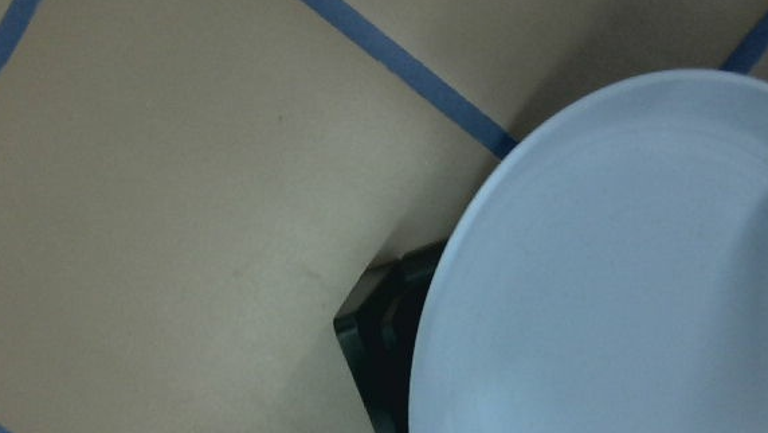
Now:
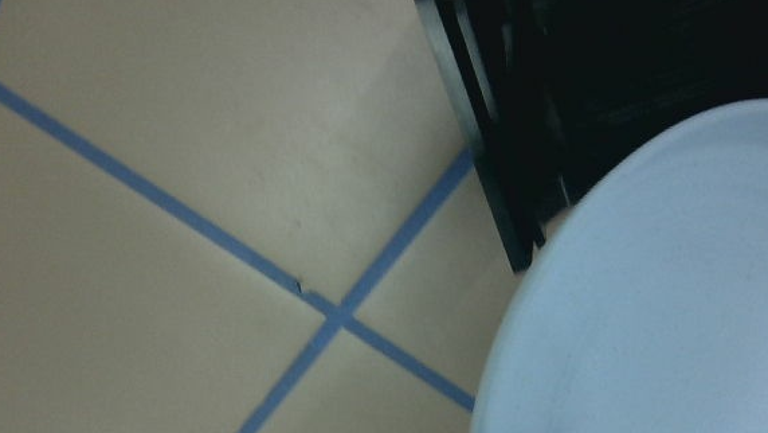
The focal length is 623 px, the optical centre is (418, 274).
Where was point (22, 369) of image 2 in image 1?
out of view
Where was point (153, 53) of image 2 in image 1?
[71, 329]
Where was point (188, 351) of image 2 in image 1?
out of view
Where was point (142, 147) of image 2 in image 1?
[51, 429]
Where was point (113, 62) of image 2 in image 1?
[23, 338]
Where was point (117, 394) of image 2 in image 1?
out of view
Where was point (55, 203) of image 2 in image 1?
out of view
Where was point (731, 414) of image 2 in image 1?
out of view
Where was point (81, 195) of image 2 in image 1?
out of view
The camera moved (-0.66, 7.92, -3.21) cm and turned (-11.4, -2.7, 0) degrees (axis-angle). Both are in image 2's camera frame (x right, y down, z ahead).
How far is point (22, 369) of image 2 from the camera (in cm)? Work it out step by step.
In image 1: out of view, so can't triangulate
Depth ≈ 39.1 cm
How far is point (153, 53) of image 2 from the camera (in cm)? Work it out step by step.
In image 1: (71, 329)
Lens distortion: small
With the camera's turn undone = (71, 329) rotated by (11.4, 2.7, 0) degrees = (108, 205)
Disparity in y = 205 − 53 = 152 px
Pixels from centre = 205 − 274 = -69 px
Depth = (focal length × move down − pixels from centre × move ahead) / disparity = (623 × 7.92 − (-69) × (-3.21)) / 152 = (4934.16 − 221.49) / 152 = 4712.67 / 152 = 31.0 cm
